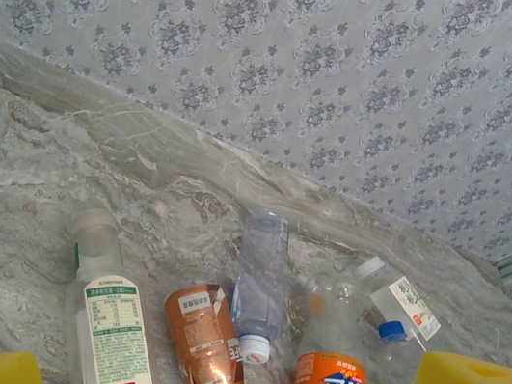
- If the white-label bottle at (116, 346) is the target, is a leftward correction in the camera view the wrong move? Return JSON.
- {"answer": "no"}
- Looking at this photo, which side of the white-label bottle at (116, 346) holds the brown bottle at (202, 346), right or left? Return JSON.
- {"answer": "right"}
